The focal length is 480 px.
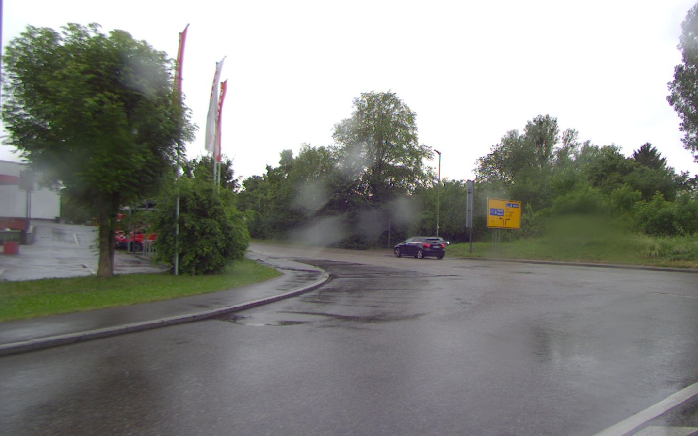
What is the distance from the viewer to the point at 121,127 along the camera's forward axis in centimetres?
1204

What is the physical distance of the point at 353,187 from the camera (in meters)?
48.2

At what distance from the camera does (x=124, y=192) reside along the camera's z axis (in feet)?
38.8

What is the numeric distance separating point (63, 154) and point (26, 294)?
3.21m

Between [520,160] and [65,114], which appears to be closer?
[65,114]

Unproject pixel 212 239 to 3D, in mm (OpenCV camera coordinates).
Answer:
(-4111, 626, 14720)

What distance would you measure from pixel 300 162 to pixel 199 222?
1740 inches

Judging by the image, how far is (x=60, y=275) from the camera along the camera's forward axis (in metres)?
12.5

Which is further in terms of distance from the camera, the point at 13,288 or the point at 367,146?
the point at 367,146

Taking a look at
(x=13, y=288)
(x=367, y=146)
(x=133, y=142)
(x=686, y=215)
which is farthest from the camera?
(x=367, y=146)

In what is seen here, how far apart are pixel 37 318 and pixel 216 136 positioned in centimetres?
1317

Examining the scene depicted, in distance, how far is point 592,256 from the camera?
2579cm

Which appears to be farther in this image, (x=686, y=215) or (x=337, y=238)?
(x=337, y=238)

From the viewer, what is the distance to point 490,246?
3395 centimetres

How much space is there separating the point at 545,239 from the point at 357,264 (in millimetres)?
20297

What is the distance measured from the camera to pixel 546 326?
736 cm

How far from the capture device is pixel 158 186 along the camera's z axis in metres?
13.3

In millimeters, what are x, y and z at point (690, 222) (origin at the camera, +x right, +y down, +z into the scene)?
(20219, 248, 27054)

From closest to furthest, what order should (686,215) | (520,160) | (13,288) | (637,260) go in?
(13,288)
(637,260)
(686,215)
(520,160)

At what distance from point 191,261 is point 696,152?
35849mm

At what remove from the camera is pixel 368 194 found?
5538cm

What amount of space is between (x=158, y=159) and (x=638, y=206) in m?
30.4

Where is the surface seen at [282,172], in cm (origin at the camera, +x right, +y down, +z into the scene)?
(-821, -541, 5999)
